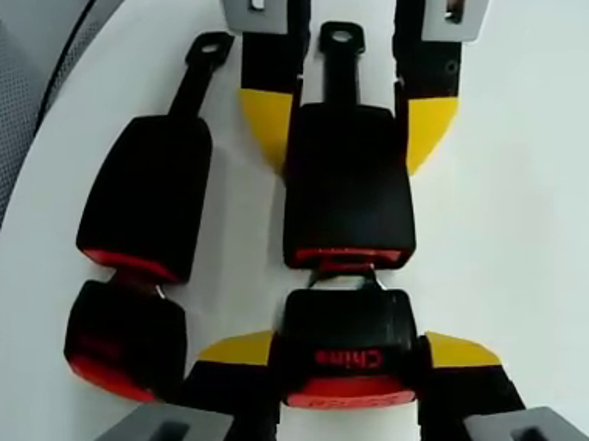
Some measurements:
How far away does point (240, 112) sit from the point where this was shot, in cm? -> It's about 17.9cm away.
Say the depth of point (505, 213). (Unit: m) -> That's 0.153m.
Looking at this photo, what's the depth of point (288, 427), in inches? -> That's 5.0in.
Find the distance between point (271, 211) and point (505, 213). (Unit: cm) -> 12.5cm or so.
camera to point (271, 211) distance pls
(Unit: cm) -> 16.0cm, roughly.
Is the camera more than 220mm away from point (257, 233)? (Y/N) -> N
